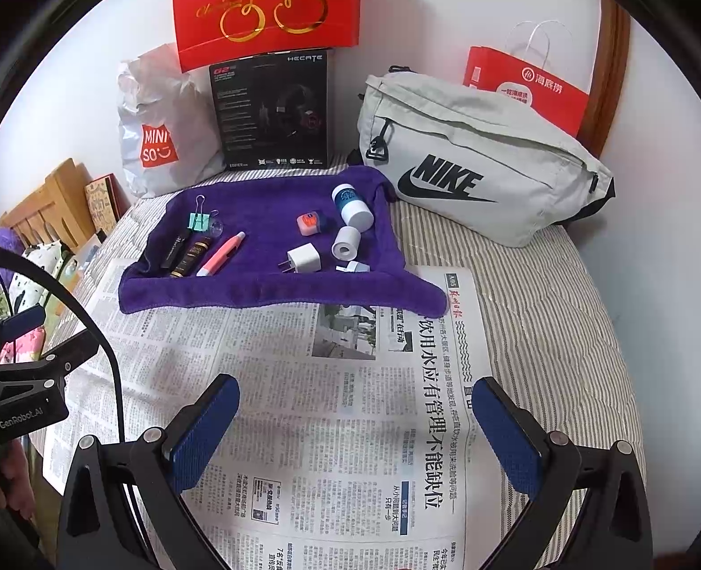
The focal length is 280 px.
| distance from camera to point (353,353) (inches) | 10.0 |
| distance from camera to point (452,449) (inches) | 7.5 |
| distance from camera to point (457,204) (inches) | 14.0 |
